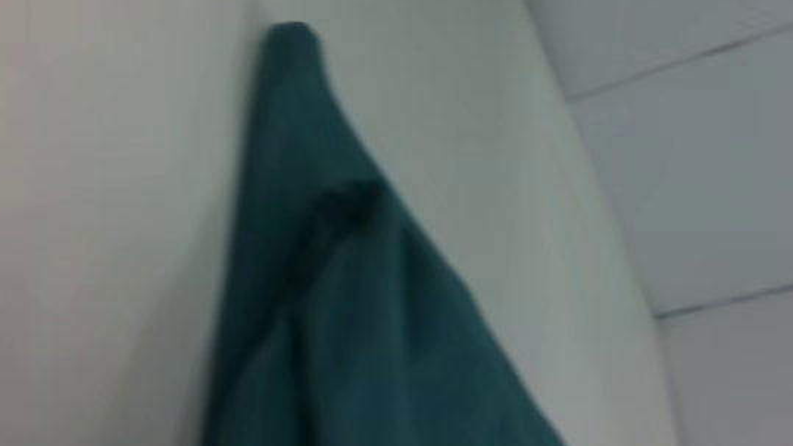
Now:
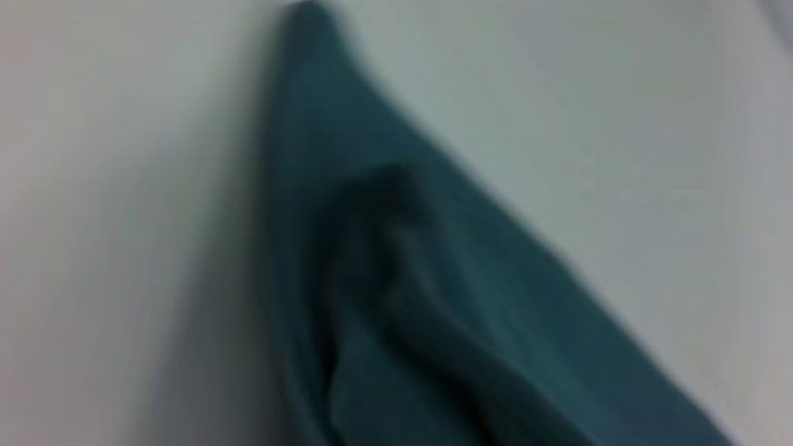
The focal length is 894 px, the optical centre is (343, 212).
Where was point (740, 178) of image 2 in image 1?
[520, 181]
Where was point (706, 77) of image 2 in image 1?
[497, 79]
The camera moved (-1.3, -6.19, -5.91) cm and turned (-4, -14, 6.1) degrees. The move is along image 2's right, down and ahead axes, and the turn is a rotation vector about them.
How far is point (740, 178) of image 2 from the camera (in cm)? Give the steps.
Match in image 1: (520, 181)
Lens distortion: small
Corrected for the turn = (520, 181) rotated by (4, 14, -6.1) degrees = (757, 80)
Parallax in y = 80 − 178 = -98 px
Pixels from centre = 80 − 212 = -132 px
Depth = (focal length × move down − pixels from centre × move ahead) ÷ parallax = (894 × (-6.19) − (-132) × (-5.91)) ÷ (-98) = (-5533.86 − 780.12) ÷ (-98) = -6313.98 ÷ (-98) = 64.4 cm
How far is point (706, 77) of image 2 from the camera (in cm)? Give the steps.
Match in image 1: (497, 79)
Lens distortion: small
Corrected for the turn = (497, 79) rotated by (4, 14, -6.1) degrees = (720, -28)
Parallax in y = -28 − 77 = -105 px
Pixels from centre = -28 − 212 = -240 px
Depth = (focal length × move down − pixels from centre × move ahead) ÷ parallax = (894 × (-6.19) − (-240) × (-5.91)) ÷ (-105) = (-5533.86 − 1418.4) ÷ (-105) = -6952.26 ÷ (-105) = 66.2 cm
